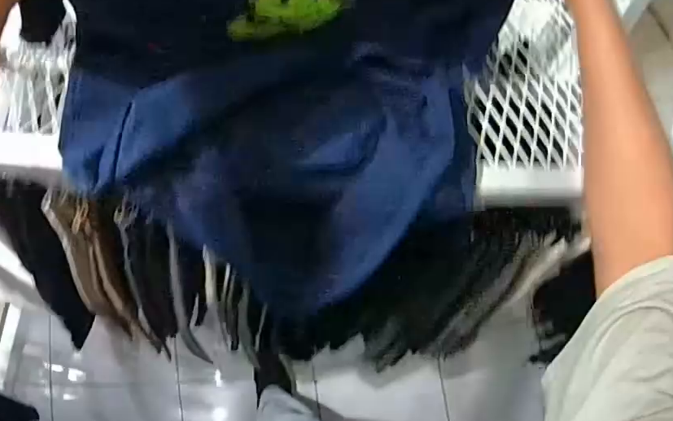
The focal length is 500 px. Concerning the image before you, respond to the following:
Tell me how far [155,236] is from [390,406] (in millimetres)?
1109

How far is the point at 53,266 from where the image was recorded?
0.695 meters

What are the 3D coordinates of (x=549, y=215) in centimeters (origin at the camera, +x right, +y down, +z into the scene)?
(31.8, 1.8, 69.8)

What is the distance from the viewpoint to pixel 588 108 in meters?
0.355

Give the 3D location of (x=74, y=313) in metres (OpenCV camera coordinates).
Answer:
(-0.454, 0.200, 0.798)

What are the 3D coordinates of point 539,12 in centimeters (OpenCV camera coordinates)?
(33.3, -28.9, 70.1)

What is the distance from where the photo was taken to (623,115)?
1.066ft

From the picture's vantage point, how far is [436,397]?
1497mm

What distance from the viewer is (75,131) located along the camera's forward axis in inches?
17.92

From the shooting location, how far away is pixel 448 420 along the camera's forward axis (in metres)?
1.486

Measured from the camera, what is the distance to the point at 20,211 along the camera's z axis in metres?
0.618

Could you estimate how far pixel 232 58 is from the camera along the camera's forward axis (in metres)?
0.477

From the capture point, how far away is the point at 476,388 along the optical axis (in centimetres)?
153.9
